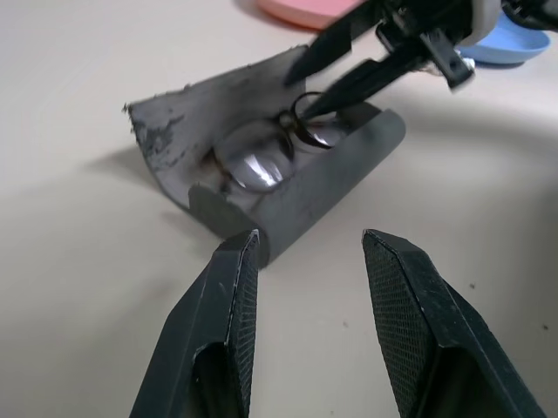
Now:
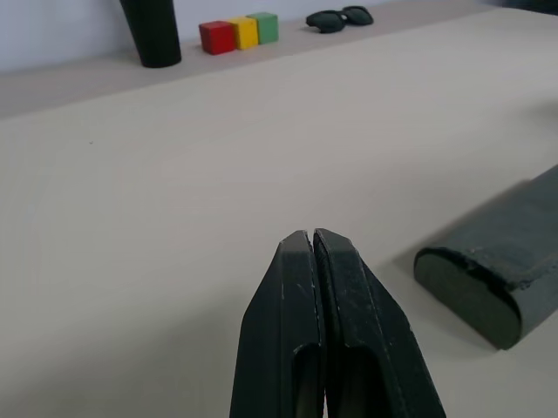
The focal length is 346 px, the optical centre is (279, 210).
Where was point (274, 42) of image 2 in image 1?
out of view
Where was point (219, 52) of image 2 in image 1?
out of view
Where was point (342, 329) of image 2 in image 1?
on the gripper
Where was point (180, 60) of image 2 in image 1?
out of view
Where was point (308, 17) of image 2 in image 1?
out of view
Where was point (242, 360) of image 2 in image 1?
on the gripper
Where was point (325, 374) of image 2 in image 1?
on the gripper
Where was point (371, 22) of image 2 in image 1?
out of view
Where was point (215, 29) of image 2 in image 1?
out of view
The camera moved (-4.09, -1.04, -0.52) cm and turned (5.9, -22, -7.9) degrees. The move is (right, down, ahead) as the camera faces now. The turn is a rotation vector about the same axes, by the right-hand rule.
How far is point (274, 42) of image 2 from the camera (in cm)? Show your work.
Same point in image 1: out of view, so can't triangulate
Depth by eye ≈ 56.3 cm
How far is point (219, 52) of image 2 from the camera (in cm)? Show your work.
Same point in image 1: out of view, so can't triangulate
Depth by eye ≈ 54.3 cm
